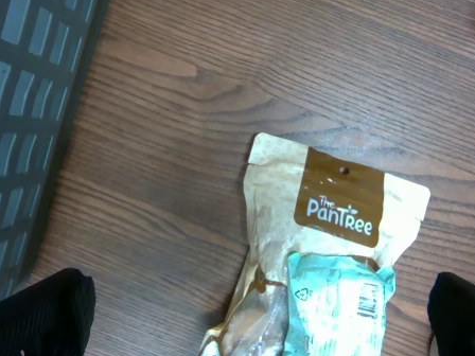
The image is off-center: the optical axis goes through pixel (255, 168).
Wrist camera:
Prompt: If the gripper had to move its fingertip point to the barcode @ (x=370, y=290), what x, y, z displacement in inches along the camera axes (x right, y down, z forward) would that be?
Response: (3.2, 2.0, 5.6)

